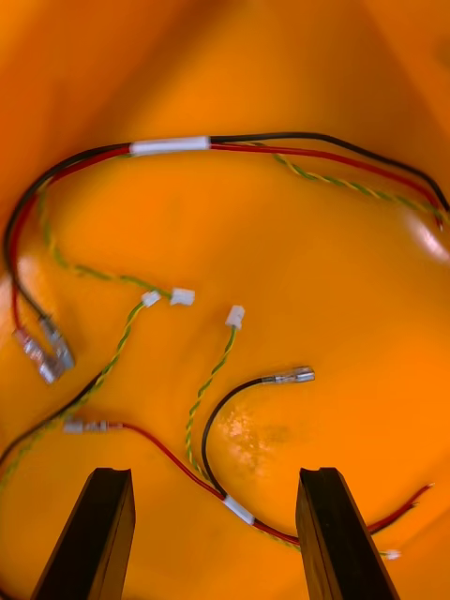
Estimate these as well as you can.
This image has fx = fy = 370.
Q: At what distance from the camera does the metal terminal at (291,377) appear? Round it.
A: 16 centimeters
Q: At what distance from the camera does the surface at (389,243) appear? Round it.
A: 15 centimeters
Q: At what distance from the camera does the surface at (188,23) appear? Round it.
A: 11 centimeters
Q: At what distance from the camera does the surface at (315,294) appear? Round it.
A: 15 centimeters
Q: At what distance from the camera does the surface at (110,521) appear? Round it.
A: 8 centimeters
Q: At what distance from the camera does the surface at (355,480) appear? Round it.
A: 19 centimeters
